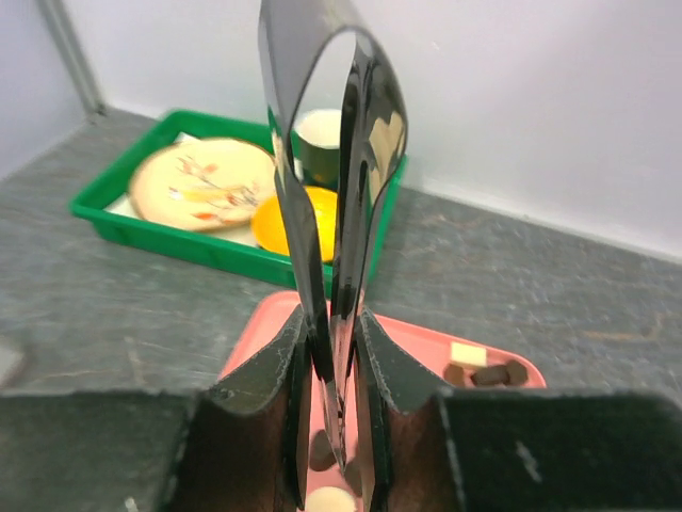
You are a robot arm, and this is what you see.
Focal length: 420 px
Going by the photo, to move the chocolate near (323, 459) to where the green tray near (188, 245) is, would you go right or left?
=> Left
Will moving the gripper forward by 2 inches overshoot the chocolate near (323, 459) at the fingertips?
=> Yes
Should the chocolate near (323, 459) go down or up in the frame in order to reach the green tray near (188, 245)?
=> Up
